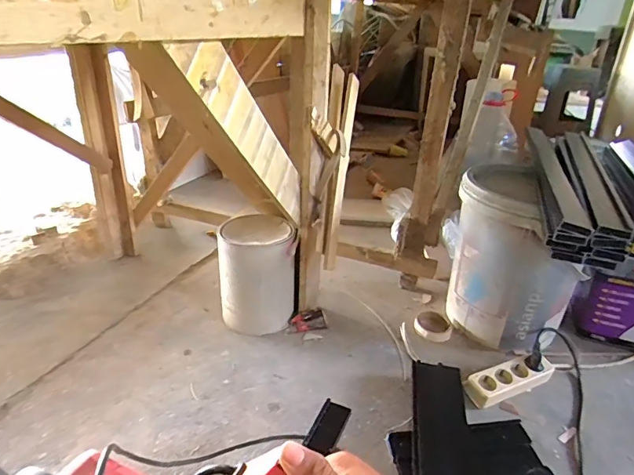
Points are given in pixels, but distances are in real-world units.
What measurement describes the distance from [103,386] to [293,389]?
0.363 m

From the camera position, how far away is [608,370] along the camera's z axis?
0.964 m

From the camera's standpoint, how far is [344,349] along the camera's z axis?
0.975 metres

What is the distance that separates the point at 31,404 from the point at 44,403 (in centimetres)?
2.1

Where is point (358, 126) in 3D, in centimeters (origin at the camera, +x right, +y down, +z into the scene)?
(27.0, -70.7, 281.2)

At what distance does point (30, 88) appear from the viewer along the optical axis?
1614mm

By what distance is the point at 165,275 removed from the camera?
1225 millimetres

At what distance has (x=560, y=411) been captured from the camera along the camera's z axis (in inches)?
33.37

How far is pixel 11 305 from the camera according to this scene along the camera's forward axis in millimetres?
1091

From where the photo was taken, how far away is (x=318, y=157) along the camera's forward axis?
36.17 inches

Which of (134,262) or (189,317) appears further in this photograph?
(134,262)

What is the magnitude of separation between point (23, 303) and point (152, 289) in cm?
29.3

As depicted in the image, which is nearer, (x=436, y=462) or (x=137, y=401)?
(x=436, y=462)

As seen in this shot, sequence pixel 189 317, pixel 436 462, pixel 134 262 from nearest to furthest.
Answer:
pixel 436 462
pixel 189 317
pixel 134 262

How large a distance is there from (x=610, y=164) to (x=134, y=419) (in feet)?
3.931

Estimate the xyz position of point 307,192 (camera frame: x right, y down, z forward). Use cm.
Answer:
(-1.8, -9.6, 94.1)

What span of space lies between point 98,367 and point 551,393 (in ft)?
3.016

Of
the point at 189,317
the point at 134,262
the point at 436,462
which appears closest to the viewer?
the point at 436,462

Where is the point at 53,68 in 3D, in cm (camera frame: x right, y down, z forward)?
(-92.6, -59.7, 160.6)

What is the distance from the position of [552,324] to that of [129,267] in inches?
43.32

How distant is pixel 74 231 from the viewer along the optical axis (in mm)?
1264

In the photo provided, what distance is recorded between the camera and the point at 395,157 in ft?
7.642

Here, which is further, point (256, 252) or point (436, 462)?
point (256, 252)
